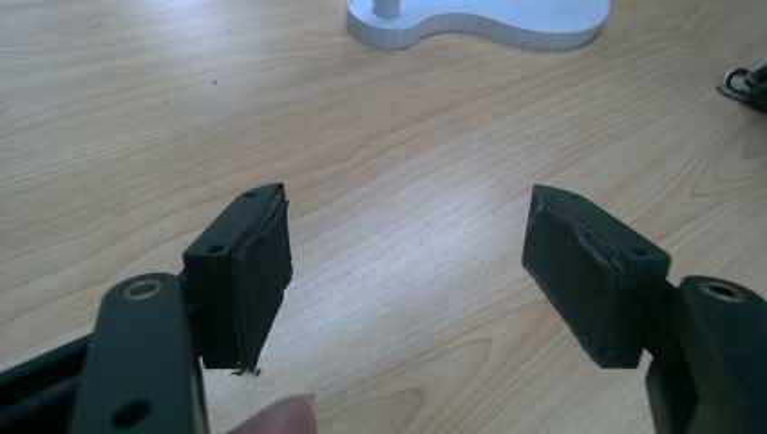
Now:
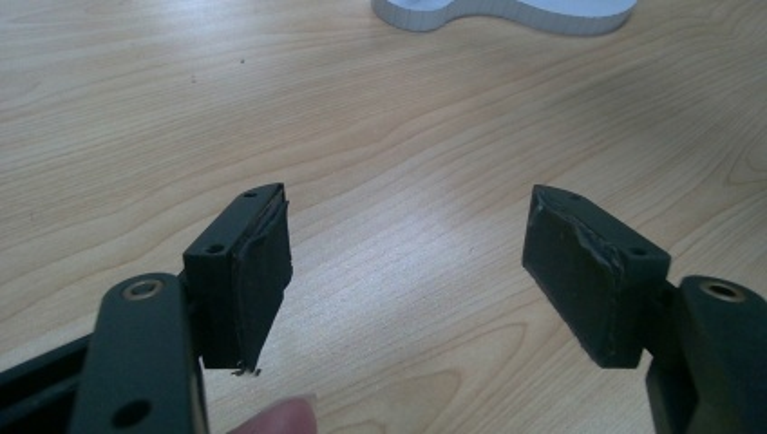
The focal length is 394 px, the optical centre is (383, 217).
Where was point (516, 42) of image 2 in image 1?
[488, 58]
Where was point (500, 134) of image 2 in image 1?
[469, 150]
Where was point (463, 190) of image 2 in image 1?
[432, 207]
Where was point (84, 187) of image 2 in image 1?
[50, 211]
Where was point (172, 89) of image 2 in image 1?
[143, 111]
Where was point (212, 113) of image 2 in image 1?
[182, 134]
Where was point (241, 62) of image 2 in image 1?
[213, 83]
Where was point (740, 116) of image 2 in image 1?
[707, 128]
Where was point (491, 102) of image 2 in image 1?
[461, 118]
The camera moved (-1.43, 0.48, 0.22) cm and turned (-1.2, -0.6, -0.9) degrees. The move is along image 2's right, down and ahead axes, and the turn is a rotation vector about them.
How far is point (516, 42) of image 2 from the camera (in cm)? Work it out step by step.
Same point in image 1: (488, 58)
Lens distortion: small
Corrected for the turn = (488, 58) rotated by (1.2, 0.6, 0.9) degrees = (496, 50)
Parallax in x = 496 − 516 = -20 px
Pixels from centre = 496 − 383 = 113 px
Depth = (focal length × move right − pixels from centre × move ahead) / parallax = (394 × (-1.43) − 113 × 0.22) / (-20) = (-563.42 − 24.86) / (-20) = -588.28 / (-20) = 29.4 cm
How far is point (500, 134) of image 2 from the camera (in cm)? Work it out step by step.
Same point in image 1: (469, 150)
Lens distortion: small
Corrected for the turn = (469, 150) rotated by (1.2, 0.6, 0.9) degrees = (475, 143)
Parallax in x = 475 − 500 = -25 px
Pixels from centre = 475 − 383 = 92 px
Depth = (focal length × move right − pixels from centre × move ahead) / parallax = (394 × (-1.43) − 92 × 0.22) / (-25) = (-563.42 − 20.24) / (-25) = -583.66 / (-25) = 23.3 cm
